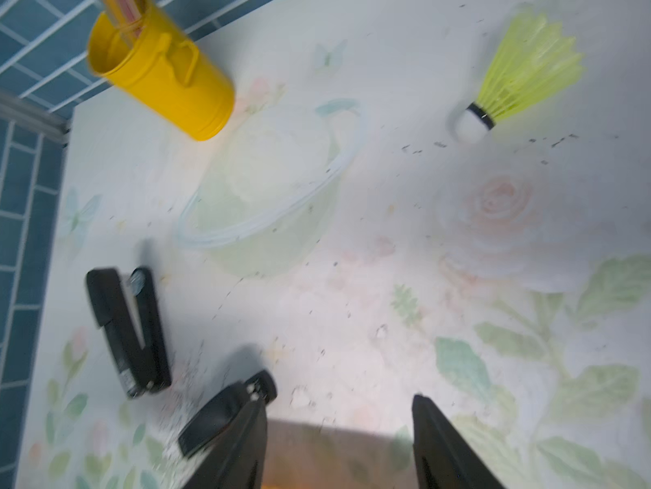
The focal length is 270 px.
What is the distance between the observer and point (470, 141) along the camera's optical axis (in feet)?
0.801

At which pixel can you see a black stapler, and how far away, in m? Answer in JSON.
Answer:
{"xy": [127, 329], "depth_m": 0.316}

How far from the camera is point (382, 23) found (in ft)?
1.008

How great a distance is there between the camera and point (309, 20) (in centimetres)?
35.1

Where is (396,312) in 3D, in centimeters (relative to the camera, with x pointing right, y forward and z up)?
(6.4, 24.1, -5.7)

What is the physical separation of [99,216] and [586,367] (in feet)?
2.048

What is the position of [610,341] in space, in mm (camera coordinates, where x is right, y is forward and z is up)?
(195, 182, -62)

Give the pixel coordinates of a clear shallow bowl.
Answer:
(271,186)

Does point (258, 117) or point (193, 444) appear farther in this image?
point (258, 117)

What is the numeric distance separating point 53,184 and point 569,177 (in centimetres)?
79.3

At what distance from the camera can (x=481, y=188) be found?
233mm

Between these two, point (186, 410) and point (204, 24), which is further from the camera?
point (204, 24)

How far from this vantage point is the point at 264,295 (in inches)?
11.78

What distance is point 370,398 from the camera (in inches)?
9.28

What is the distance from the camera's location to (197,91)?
32.4cm

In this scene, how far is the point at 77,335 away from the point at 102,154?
0.919ft

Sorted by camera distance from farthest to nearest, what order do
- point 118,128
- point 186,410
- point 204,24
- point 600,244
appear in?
point 118,128
point 204,24
point 186,410
point 600,244

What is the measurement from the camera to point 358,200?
0.276 m

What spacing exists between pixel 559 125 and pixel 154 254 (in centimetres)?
46.7
